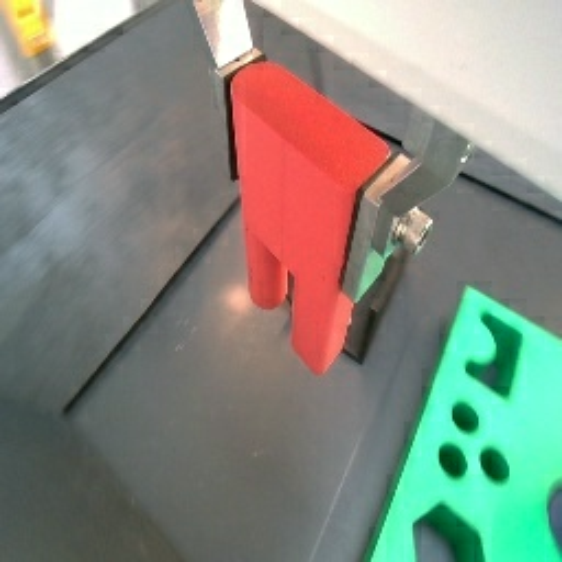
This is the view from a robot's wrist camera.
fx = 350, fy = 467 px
Range to the spot at (240, 503)?

0.302 m

How far away from the viewer does the spot at (209, 391) sit?

0.351 m

Report the depth value at the spot at (323, 165).

0.114 m

